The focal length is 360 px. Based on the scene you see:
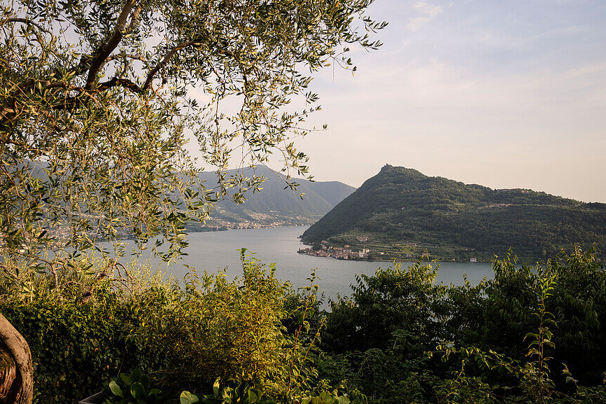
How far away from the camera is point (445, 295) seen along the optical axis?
7.73 m

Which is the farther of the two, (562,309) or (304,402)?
(562,309)

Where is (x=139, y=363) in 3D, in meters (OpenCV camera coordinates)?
(-2.23, 2.19, 4.65)

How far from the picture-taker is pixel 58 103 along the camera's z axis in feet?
8.63

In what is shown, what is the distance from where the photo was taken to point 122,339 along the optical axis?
456 cm

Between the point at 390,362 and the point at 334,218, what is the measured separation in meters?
34.7

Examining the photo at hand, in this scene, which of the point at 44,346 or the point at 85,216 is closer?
the point at 85,216

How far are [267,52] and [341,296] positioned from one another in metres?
7.26

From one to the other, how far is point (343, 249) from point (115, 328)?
22.5 meters

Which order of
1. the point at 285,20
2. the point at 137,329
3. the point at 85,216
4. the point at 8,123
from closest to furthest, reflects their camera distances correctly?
1. the point at 8,123
2. the point at 85,216
3. the point at 285,20
4. the point at 137,329

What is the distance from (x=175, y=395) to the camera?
145 inches

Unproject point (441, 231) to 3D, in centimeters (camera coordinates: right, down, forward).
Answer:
(954, 210, 2556)

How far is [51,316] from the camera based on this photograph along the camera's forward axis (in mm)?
4462

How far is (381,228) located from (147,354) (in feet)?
88.4

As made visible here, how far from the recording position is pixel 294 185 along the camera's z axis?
3.38 meters

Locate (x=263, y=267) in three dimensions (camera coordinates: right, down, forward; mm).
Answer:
(-465, 765, 4099)

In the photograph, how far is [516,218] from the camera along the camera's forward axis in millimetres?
22772

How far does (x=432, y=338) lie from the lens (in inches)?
297

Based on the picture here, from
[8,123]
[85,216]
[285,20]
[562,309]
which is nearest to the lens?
[8,123]

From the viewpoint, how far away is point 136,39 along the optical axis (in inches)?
160

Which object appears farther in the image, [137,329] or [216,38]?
[137,329]

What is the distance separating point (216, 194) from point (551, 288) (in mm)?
3909

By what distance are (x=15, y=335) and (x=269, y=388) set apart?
238 cm
